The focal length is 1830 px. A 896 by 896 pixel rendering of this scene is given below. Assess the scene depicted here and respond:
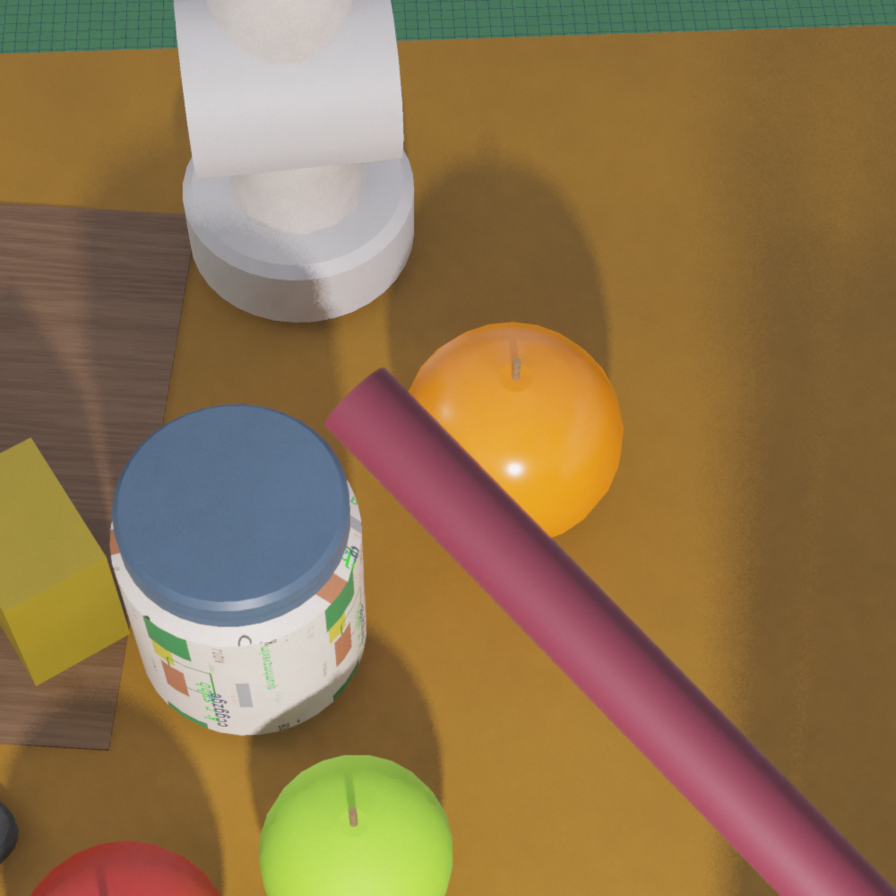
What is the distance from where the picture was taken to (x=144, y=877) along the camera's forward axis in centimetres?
53.2

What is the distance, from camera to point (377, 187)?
27.20 inches

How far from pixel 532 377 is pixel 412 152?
176 mm

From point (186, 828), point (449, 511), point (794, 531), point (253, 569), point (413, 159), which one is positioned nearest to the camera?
point (449, 511)

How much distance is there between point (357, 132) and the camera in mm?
624

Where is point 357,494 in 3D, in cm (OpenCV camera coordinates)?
(-3.3, 1.7, 66.4)

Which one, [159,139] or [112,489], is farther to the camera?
[159,139]

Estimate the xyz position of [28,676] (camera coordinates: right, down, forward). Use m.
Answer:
(-0.143, 0.078, 0.624)

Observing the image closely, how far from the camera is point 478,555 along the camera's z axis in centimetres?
27.0

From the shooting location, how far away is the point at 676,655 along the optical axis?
0.63 metres

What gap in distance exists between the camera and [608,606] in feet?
0.89

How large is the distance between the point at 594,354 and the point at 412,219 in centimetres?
8.7

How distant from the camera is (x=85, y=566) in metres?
0.58

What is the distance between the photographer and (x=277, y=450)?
0.56m

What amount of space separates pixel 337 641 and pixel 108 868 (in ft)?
0.33

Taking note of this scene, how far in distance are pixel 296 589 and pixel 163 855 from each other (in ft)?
0.29

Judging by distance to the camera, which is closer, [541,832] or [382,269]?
[541,832]

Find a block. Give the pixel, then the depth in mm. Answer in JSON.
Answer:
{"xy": [50, 571], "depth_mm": 581}
